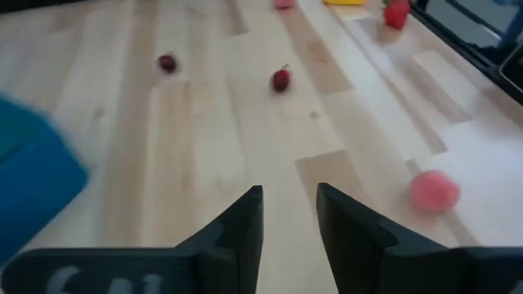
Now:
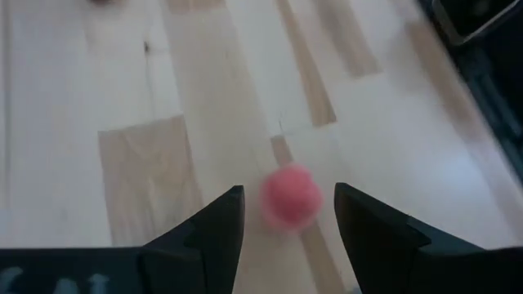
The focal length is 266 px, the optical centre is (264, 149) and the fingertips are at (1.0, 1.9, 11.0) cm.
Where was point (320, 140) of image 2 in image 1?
[440, 162]
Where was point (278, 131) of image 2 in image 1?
[409, 157]
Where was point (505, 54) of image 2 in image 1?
out of view
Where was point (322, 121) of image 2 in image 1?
[438, 151]
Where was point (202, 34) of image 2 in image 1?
[345, 105]
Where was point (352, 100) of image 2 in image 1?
[456, 138]
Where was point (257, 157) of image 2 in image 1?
[398, 172]
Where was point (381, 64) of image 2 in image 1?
[471, 115]
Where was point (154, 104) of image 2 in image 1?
[325, 143]
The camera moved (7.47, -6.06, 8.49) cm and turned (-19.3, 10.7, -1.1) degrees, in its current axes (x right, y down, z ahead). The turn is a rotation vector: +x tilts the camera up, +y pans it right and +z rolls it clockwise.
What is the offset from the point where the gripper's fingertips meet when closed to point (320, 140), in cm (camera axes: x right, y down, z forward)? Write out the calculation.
In image 1: (440, 162)
Lens distortion: small
Without the rotation = (440, 162) rotated by (19.3, -10.7, 1.1) degrees = (381, 76)
Parallax in y = 76 − 140 = -64 px
Pixels from centre = 76 − 149 = -73 px
Depth = (focal length × move down − pixels from centre × move ahead) / parallax = (266 × (-6.06) − (-73) × 8.49) / (-64) = (-1611.96 − (-619.77)) / (-64) = -992.19 / (-64) = 15.5 cm
Right of the camera = (x − centre x) × depth / focal length = (320 − 264) × 15.5 / 266 = 3.3 cm
Down from the camera = (y − centre y) × depth / focal length = (140 − 149) × 15.5 / 266 = -0.5 cm
Offset = (right, down, depth) − fingertips = (3.3, -0.5, 15.5) − (1.0, 1.9, 11.0) = (2.3, -2.4, 4.5) cm
Would closing now pinch that exact spot? no
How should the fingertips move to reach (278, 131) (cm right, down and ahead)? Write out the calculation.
In image 1: (409, 157)
Lens distortion: small
Without the rotation = (409, 157) rotated by (19.3, -10.7, 1.1) degrees = (355, 70)
Parallax in x = 355 − 278 = 77 px
Pixels from centre = 355 − 264 = 91 px
Depth = (focal length × move right − pixels from centre × move ahead) / parallax = (266 × 7.47 − 91 × 8.49) / 77 = (1987.02 − 772.59) / 77 = 1214.43 / 77 = 15.8 cm
Right of the camera = (x − centre x) × depth / focal length = (278 − 264) × 15.8 / 266 = 0.8 cm
Down from the camera = (y − centre y) × depth / focal length = (131 − 149) × 15.8 / 266 = -1.1 cm
Offset = (right, down, depth) − fingertips = (0.8, -1.1, 15.8) − (1.0, 1.9, 11.0) = (-0.2, -3.0, 4.8) cm
Would closing now pinch that exact spot? no
